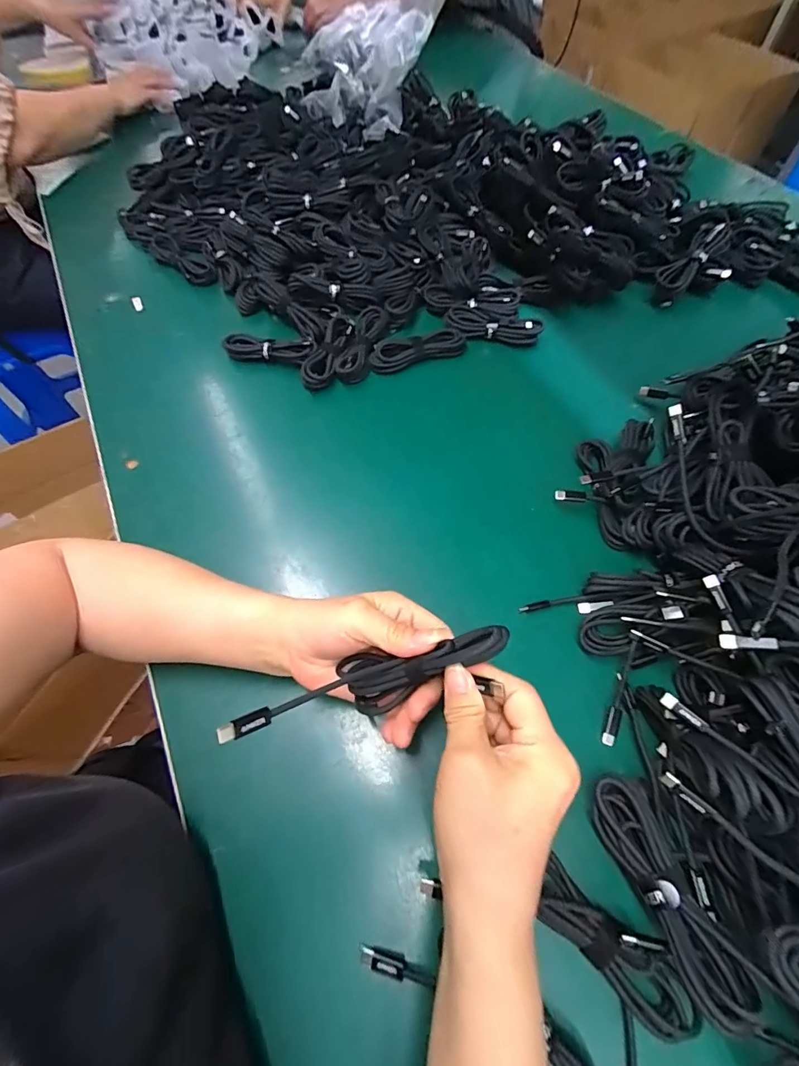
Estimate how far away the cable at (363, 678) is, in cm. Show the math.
Edge pixels: (218, 742), (509, 632)
True size ≈ 18.1 cm
Size in the image = sqrt((509 - 218)^2 + (742 - 632)^2) = 311 px
Focal length ≈ 440 px
Distance from the camera = focal length * true size / size in the image = 440 * 18.1 / 311 = 25.6 cm
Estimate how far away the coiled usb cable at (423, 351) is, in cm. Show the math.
Edge pixels: (370, 362), (464, 337)
True size ≈ 11.1 cm
Size in the image = sqrt((464 - 370)^2 + (362 - 337)^2) = 97 px
Distance from the camera = focal length * true size / size in the image = 440 * 11.1 / 97 = 50.4 cm
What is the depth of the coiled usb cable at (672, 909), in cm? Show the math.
Edge pixels: (603, 778), (746, 1035)
True size ≈ 16.7 cm
Size in the image = sqrt((746 - 603)^2 + (1035 - 778)^2) = 294 px
Distance from the camera = focal length * true size / size in the image = 440 * 16.7 / 294 = 25.0 cm
